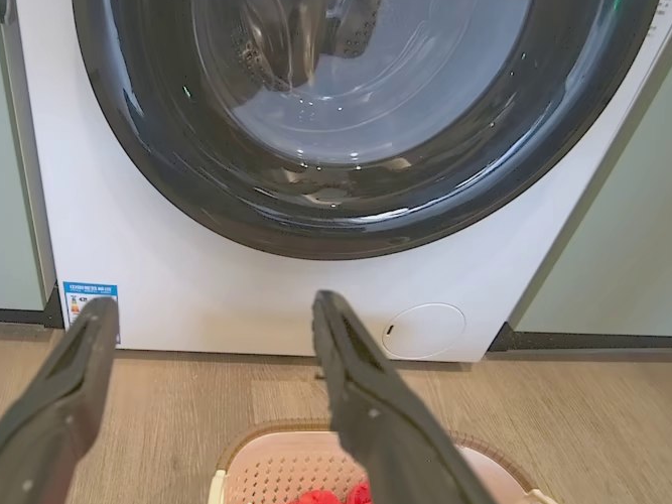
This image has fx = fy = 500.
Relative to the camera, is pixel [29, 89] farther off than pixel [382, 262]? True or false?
False.
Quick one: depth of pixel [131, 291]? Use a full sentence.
From the viewpoint of this photo, pixel [131, 291] is 578 millimetres away.
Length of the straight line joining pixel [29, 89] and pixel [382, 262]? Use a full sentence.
Taking depth into account, pixel [29, 89] and pixel [382, 262] are 427 millimetres apart.
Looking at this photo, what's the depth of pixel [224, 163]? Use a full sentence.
Measured from the camera, pixel [224, 163] is 484 millimetres away.
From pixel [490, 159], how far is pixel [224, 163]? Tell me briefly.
Straight-line distance, pixel [490, 159] to pixel [224, 163]: 261 millimetres.
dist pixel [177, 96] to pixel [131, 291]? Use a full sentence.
The vector from pixel [177, 96] to pixel [131, 291] has a length of 263 millimetres.
